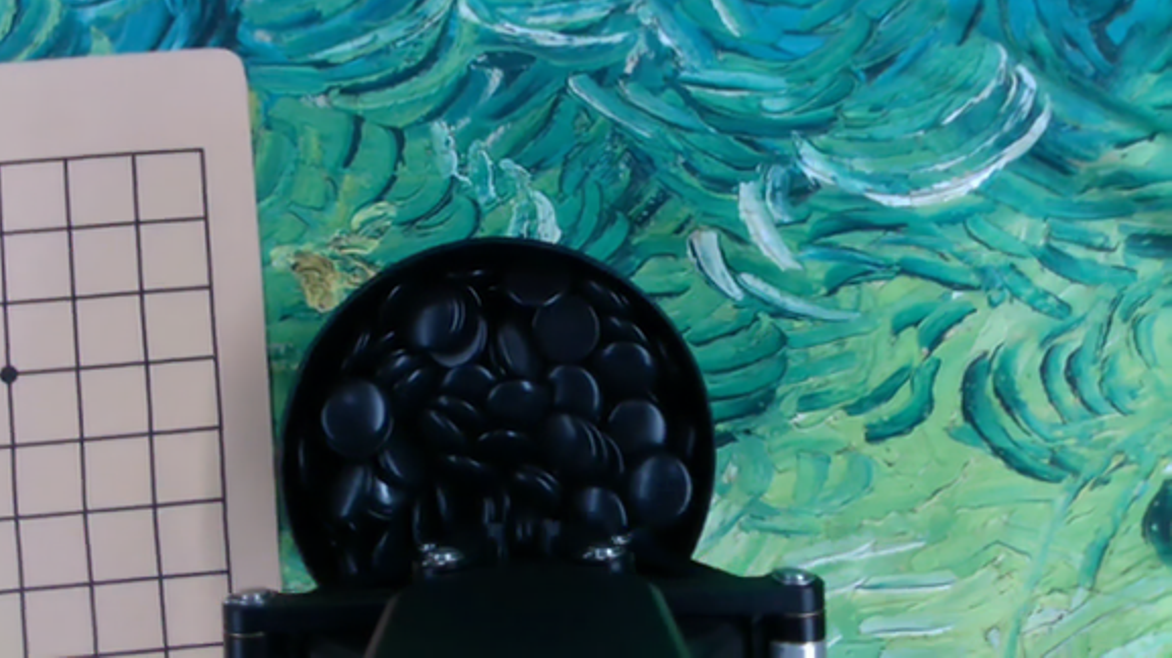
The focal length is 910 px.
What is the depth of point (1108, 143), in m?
0.334
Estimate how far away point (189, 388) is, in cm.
31.4
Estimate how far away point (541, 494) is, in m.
0.284
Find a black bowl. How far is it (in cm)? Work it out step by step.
Pixel: (456, 435)
Endpoints: (284, 429), (704, 385)
Size in the image = sqrt((704 - 284)**2 + (429 - 385)**2) = 422 px
Actual size ~ 12.8 cm
Distance = focal length * actual size / size in the image = 910 * 12.8 / 422 = 27.6 cm
